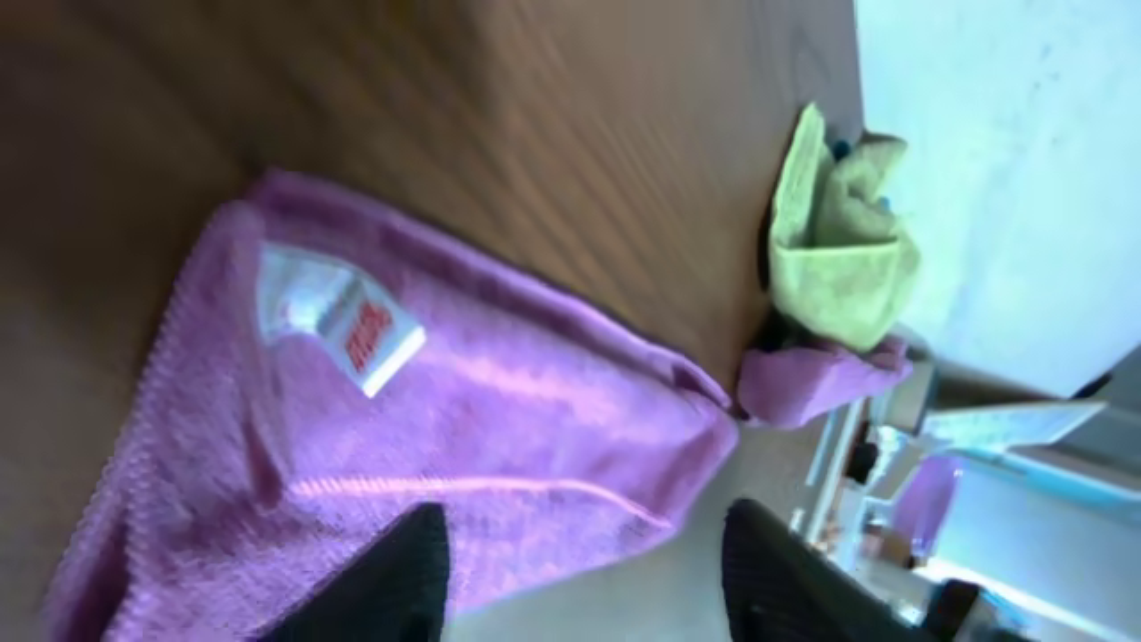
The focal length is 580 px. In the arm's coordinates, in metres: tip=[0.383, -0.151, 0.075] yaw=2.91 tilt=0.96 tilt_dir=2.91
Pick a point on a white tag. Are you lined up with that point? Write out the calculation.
White tag: at (323, 300)
Where the gripper would land if it went straight down: (292, 376)
Gap right in the picture ≈ 0.008 m
Gap up in the picture ≈ 0.018 m
Picture right, in the arm's axes = (cos(yaw), sin(yaw)) = (cos(2.91), sin(2.91)) = (-0.973, 0.230)
Picture up, in the arm's axes = (-sin(yaw), cos(yaw)) = (-0.230, -0.973)
Move = gap right · picture right + gap up · picture up = 0.008 · (-0.973, 0.230) + 0.018 · (-0.230, -0.973) = (-0.012, -0.016) m
New position = tip + move = (0.383, -0.151) + (-0.012, -0.016) = (0.371, -0.167) m
Distance to move = √((-0.012)² + (-0.016)²) = 0.02000 m
Lined up (within 0.02 m)? 0.02000 ≥ 0.02, so no
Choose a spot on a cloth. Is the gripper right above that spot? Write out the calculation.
Cloth: at (842, 248)
Where the gripper would land if it went straight down: (292, 376)
Gap right in the picture ≈ 0.375 m
Gap up in the picture ≈ -0.061 m (measured parallel to the ground, though from here the point appears above the landing spot)
Picture right, in the arm's axes = (cos(yaw), sin(yaw)) = (cos(2.91), sin(2.91)) = (-0.973, 0.230)
Picture up, in the arm's axes = (-sin(yaw), cos(yaw)) = (-0.230, -0.973)
Move = gap right · picture right + gap up · picture up = 0.375 · (-0.973, 0.230) + (-0.061) · (-0.230, -0.973) = (-0.351, 0.146) m
New position = tip + move = (0.383, -0.151) + (-0.351, 0.146) = (0.032, -0.005) m
Distance to move = √((-0.351)² + 0.146²) = 0.380 m
Lined up (within 0.02 m)? 0.380 ≥ 0.02, so no
